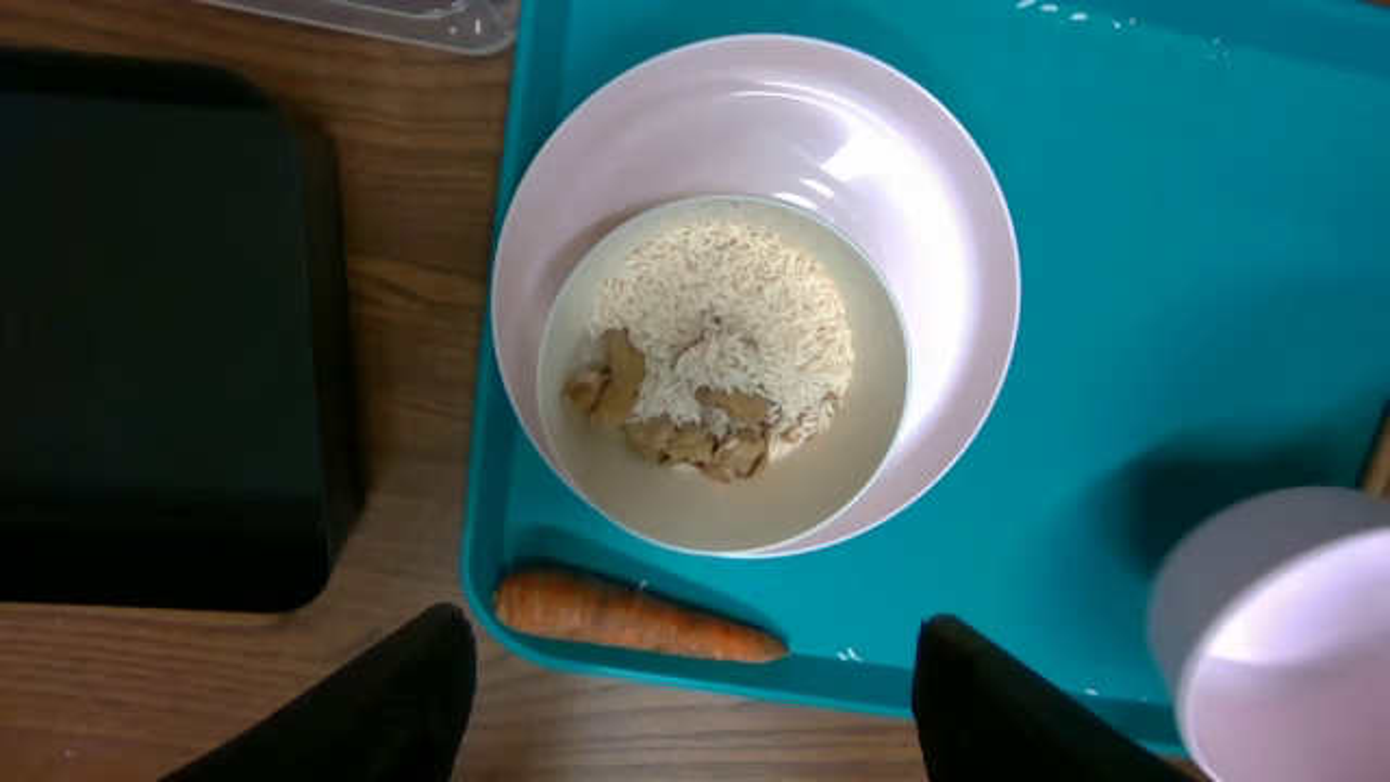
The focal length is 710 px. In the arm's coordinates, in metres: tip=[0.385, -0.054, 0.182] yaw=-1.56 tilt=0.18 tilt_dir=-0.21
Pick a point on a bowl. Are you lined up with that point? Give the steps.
Bowl: at (691, 513)
Where the gripper would land: (677, 370)
Gap right in the picture ~ 0.004 m
Gap up in the picture ~ -0.055 m
Picture right, in the arm's axes = (cos(yaw), sin(yaw)) = (cos(-1.56), sin(-1.56)) = (0.011, -1.000)
Picture up, in the arm's axes = (-sin(yaw), cos(yaw)) = (1.000, 0.011)
Move = gap right * picture right + gap up * picture up = 0.004 * (0.011, -1.000) + (-0.055) * (1.000, 0.011) = (-0.055, -0.005) m
Target = tip + move = (0.385, -0.054) + (-0.055, -0.005) = (0.330, -0.059) m
Distance to move = sqrt((-0.055)**2 + (-0.005)**2) = 0.055 m
Lined up (within 0.02 m)? 0.055 >= 0.02, so no
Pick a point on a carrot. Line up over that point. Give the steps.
Carrot: at (552, 604)
Where the gripper would land: (677, 370)
Gap right in the picture ~ -0.049 m
Gap up in the picture ~ -0.097 m
Picture right, in the arm's axes = (cos(yaw), sin(yaw)) = (cos(-1.56), sin(-1.56)) = (0.011, -1.000)
Picture up, in the arm's axes = (-sin(yaw), cos(yaw)) = (1.000, 0.011)
Move = gap right * picture right + gap up * picture up = -0.049 * (0.011, -1.000) + (-0.097) * (1.000, 0.011) = (-0.098, 0.048) m
Target = tip + move = (0.385, -0.054) + (-0.098, 0.048) = (0.287, -0.006) m
Distance to move = sqrt((-0.098)**2 + 0.048**2) = 0.109 m
Lined up before moving (within 0.02 m)? 0.109 >= 0.02, so no
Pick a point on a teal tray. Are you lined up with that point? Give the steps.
Teal tray: at (1180, 129)
Where the gripper would land: (677, 370)
Gap right in the picture ~ 0.184 m
Gap up in the picture ~ 0.083 m
Picture right, in the arm's axes = (cos(yaw), sin(yaw)) = (cos(-1.56), sin(-1.56)) = (0.011, -1.000)
Picture up, in the arm's axes = (-sin(yaw), cos(yaw)) = (1.000, 0.011)
Move = gap right * picture right + gap up * picture up = 0.184 * (0.011, -1.000) + 0.083 * (1.000, 0.011) = (0.085, -0.183) m
Target = tip + move = (0.385, -0.054) + (0.085, -0.183) = (0.470, -0.237) m
Distance to move = sqrt(0.085**2 + (-0.183)**2) = 0.202 m
Lined up (within 0.02 m)? 0.202 >= 0.02, so no
